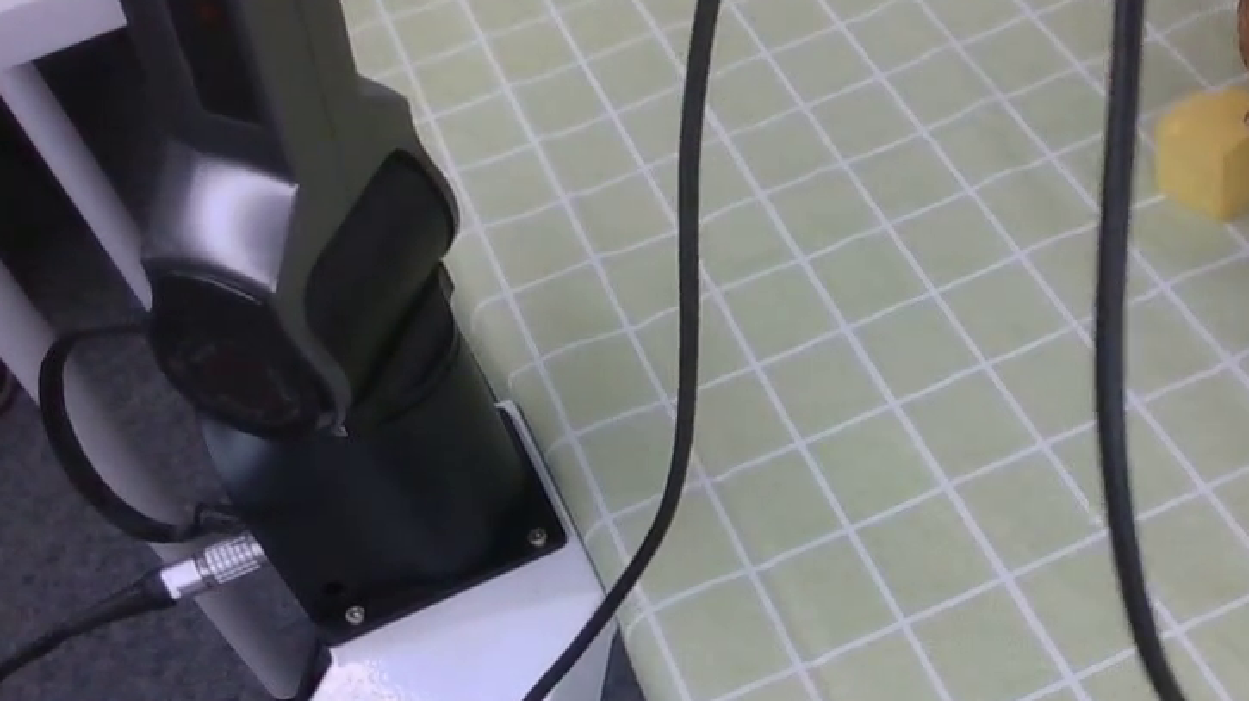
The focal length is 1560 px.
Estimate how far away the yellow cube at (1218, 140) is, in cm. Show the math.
Actual span ≈ 5.0 cm
Opposite edges: (1218, 90), (1218, 219)
Apparent span = 219 - 90 = 129 px
Distance = focal length · actual span / apparent span = 1560 · 5.0 / 129 = 60.5 cm
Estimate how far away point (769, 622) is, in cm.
55.0
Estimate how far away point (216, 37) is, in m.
0.405
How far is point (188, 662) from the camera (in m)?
1.568
